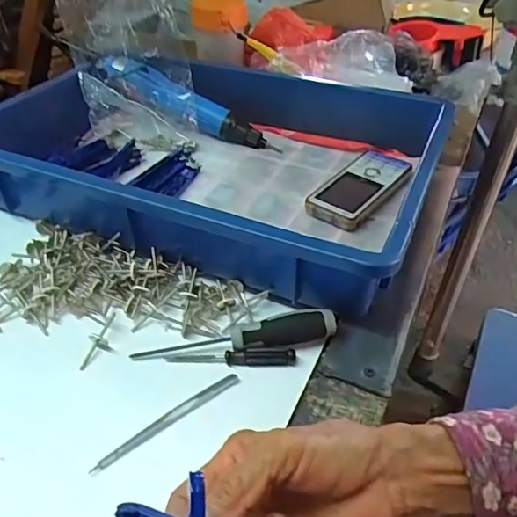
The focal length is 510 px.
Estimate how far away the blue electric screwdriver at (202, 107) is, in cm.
60.4
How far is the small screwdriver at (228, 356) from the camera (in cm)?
36.8
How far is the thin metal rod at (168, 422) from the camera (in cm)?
33.3
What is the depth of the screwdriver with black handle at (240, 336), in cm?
37.4
